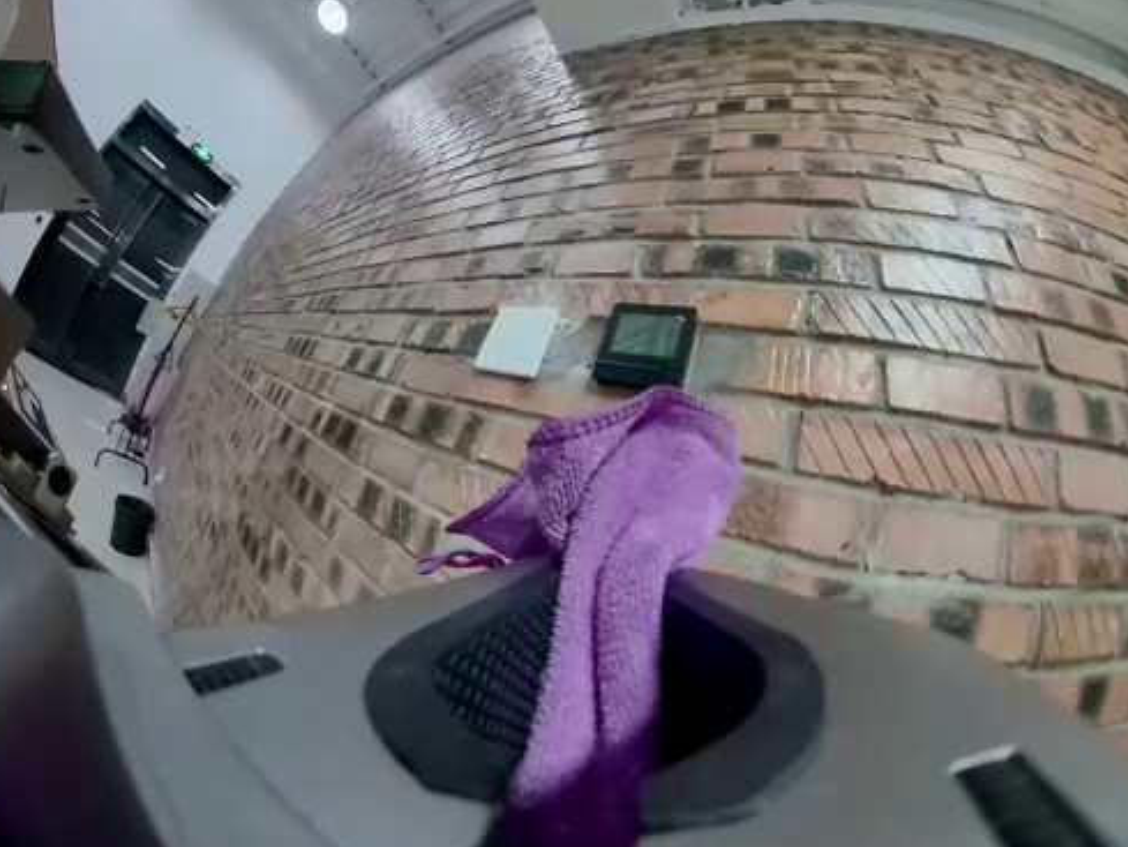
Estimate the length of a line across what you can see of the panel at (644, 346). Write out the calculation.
Actual size: about 8.9 cm
Endpoints: (600, 343), (690, 351)
Size in pixels = sqrt((690 - 600)^2 + (351 - 343)^2) = 90 px
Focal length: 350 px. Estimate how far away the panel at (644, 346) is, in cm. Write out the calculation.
Depth = focal length * actual size / size in pixels = 350 * 8.9 / 90 = 34.6 cm
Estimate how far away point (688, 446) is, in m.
0.109
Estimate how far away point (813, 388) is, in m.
0.267
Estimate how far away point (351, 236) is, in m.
0.873
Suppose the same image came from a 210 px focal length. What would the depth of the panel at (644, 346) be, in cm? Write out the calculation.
Depth = focal length * actual size / size in pixels = 210 * 8.9 / 90 = 20.8 cm
